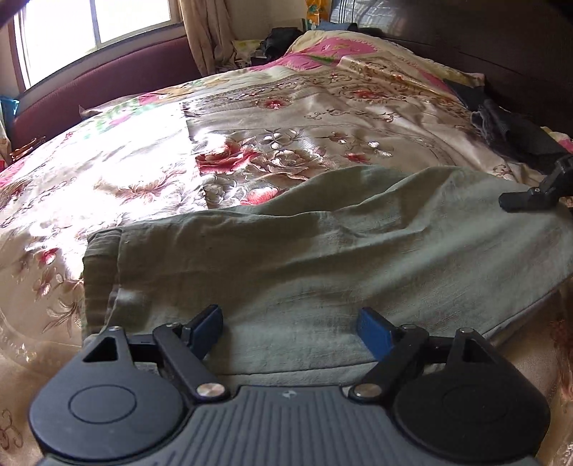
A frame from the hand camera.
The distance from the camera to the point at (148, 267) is 16.2 centimeters.
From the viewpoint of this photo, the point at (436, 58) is 74.9 centimeters away.
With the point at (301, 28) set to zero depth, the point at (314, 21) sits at -20.3 centimeters.
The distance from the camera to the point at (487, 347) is 7.0 centimeters.
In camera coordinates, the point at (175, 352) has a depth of 7.6 centimeters.
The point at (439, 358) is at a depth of 8.2 centimeters.
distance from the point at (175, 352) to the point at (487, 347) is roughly 10.7 centimeters
